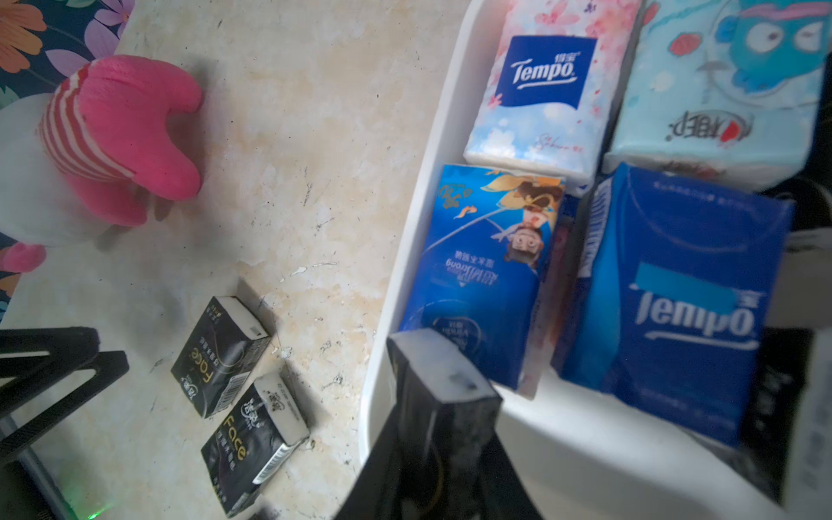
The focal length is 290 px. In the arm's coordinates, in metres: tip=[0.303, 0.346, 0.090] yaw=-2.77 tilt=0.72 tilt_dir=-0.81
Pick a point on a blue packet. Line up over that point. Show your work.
Blue packet: at (680, 261)
Where the gripper would land: (468, 377)
Error right in the image ≈ 0.080 m
Error up in the image ≈ 0.047 m
Image right, in the arm's axes = (cos(yaw), sin(yaw)) = (cos(-2.77), sin(-2.77)) = (-0.932, -0.363)
Image up, in the arm's axes = (-sin(yaw), cos(yaw)) = (0.363, -0.932)
Move = error right × image right + error up × image up = 0.080 × (-0.932, -0.363) + 0.047 × (0.363, -0.932) = (-0.057, -0.073) m
Goal = tip + move = (0.303, 0.346) + (-0.057, -0.073) = (0.246, 0.273) m
Distance to move = √((-0.057)² + (-0.073)²) = 0.093 m
Lined up to begin with (within 0.02 m)? 0.093 ≥ 0.02, so no
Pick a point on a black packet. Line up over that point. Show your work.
Black packet: at (226, 343)
Where the gripper would land: (468, 377)
Error right in the image ≈ -0.155 m
Error up in the image ≈ 0.013 m
Image right, in the arm's axes = (cos(yaw), sin(yaw)) = (cos(-2.77), sin(-2.77)) = (-0.932, -0.363)
Image up, in the arm's axes = (-sin(yaw), cos(yaw)) = (0.363, -0.932)
Move = error right × image right + error up × image up = -0.155 × (-0.932, -0.363) + 0.013 × (0.363, -0.932) = (0.149, 0.044) m
Goal = tip + move = (0.303, 0.346) + (0.149, 0.044) = (0.452, 0.390) m
Distance to move = √(0.149² + 0.044²) = 0.155 m
Lined up to begin with (within 0.02 m)? 0.155 ≥ 0.02, so no
